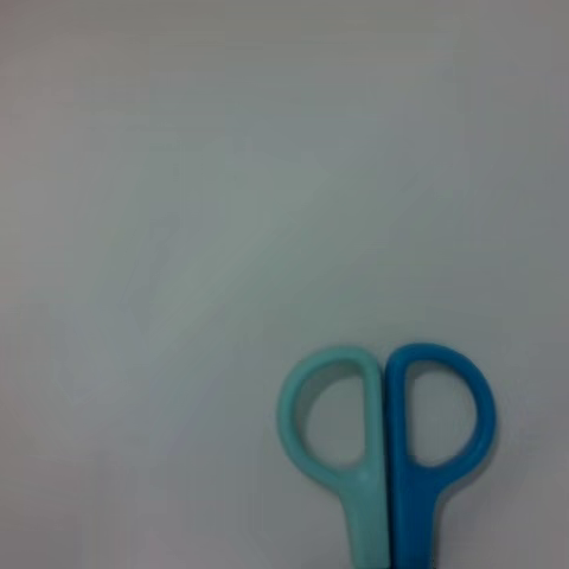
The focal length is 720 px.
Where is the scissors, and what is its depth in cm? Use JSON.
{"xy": [387, 492], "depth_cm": 18.1}
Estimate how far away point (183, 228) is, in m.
0.194
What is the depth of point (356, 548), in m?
0.180
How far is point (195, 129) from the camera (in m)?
0.195
